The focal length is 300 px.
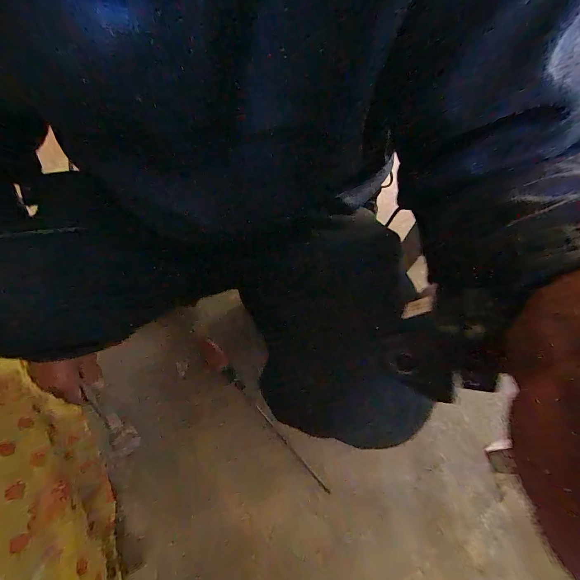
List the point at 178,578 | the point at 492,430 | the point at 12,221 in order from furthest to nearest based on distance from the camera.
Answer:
the point at 492,430, the point at 178,578, the point at 12,221

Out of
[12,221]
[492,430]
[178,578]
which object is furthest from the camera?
[492,430]

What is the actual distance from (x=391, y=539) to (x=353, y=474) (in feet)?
0.345

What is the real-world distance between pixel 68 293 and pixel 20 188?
12.1 cm

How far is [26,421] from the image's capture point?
1.319 feet

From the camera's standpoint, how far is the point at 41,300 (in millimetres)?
337

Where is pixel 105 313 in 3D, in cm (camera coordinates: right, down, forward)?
(-23.8, 3.1, 39.0)

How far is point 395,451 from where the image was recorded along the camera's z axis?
21.55 inches

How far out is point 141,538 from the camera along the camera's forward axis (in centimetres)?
47.3

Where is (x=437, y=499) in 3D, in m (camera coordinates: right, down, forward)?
(0.250, 0.355, 0.512)

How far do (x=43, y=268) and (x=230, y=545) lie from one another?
508 millimetres

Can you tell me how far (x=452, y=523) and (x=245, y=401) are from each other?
15.64 inches

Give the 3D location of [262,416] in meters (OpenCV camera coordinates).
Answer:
(-0.051, 0.234, 0.562)

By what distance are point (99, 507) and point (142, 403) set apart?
0.504ft

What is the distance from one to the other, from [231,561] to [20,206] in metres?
0.589

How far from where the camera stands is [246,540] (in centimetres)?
50.5

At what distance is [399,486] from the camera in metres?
0.525

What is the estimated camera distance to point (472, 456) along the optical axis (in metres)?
0.542

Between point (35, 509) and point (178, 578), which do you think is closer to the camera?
point (35, 509)

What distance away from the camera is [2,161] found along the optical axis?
12.30 inches

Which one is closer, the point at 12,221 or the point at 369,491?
the point at 12,221

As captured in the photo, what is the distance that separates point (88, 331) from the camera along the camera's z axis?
1.217ft
